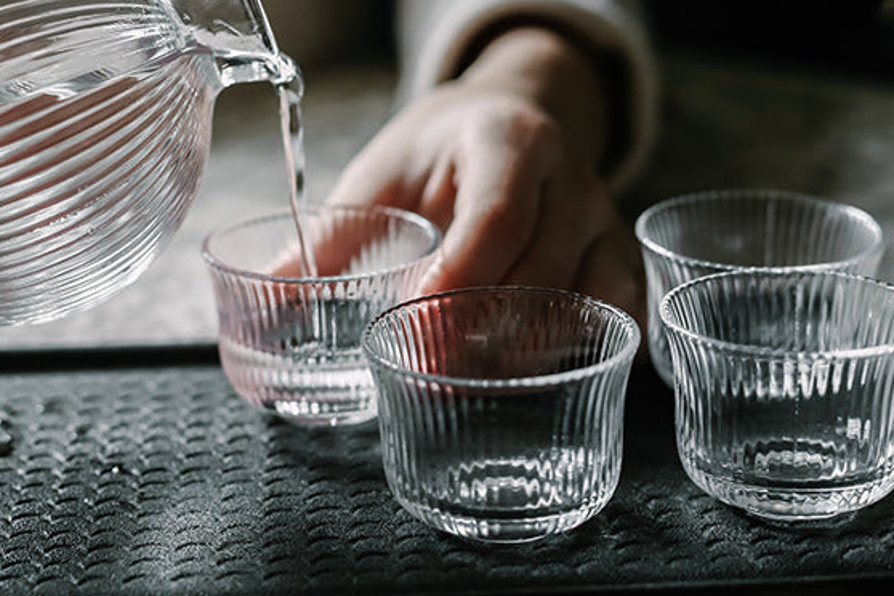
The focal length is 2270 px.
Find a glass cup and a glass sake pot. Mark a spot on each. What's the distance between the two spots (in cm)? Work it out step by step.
Glass cup: pixel (500, 409), depth ≈ 52.4 cm
Glass sake pot: pixel (37, 116), depth ≈ 54.7 cm
Offset across the image ≈ 12.9 cm
Depth offset = 54.7 - 52.4 = 2.3 cm
Total distance = √(offset across the image² + depth offset²) = √(12.9² + 2.3²) = 13.1 cm
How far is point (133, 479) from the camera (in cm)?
57.8
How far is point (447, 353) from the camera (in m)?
0.566
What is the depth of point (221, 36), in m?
0.576
